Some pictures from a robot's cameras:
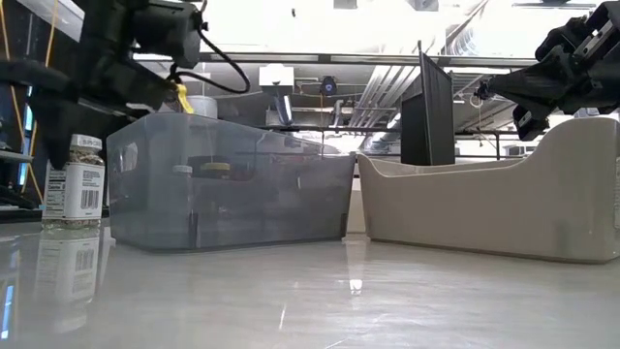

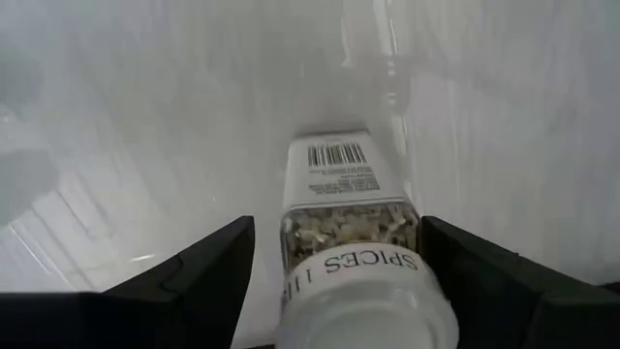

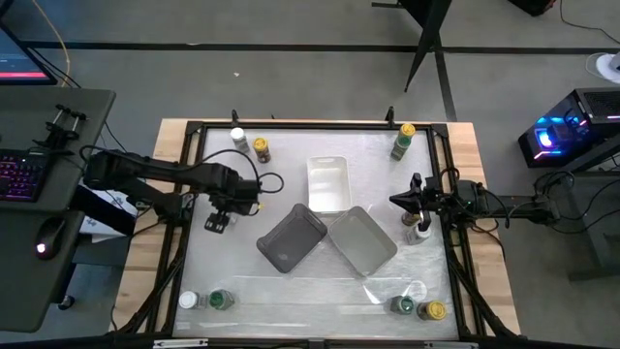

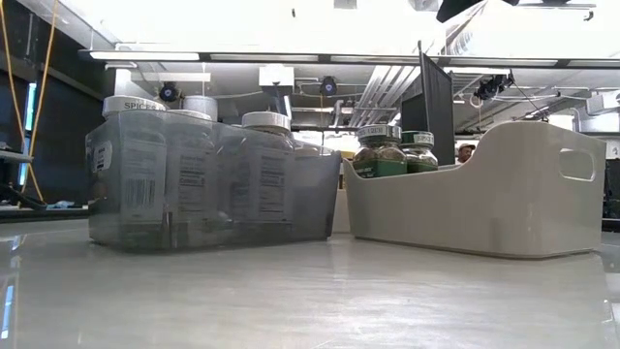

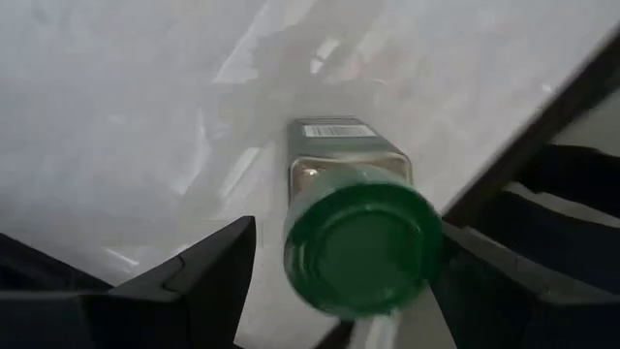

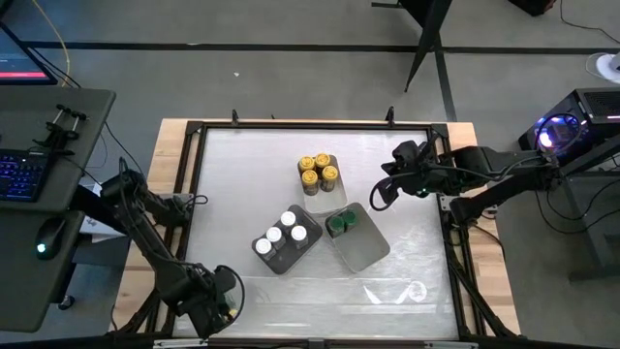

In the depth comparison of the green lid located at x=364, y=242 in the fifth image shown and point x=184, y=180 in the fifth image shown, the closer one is the green lid located at x=364, y=242 in the fifth image shown.
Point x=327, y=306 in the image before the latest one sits 9 centimetres from the camera.
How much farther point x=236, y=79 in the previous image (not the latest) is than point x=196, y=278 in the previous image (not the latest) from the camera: 11 centimetres.
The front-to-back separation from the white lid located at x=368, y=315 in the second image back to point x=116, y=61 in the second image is 7 centimetres.
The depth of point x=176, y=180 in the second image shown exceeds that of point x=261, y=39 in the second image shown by 3 centimetres.
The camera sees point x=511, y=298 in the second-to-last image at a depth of 6 centimetres.
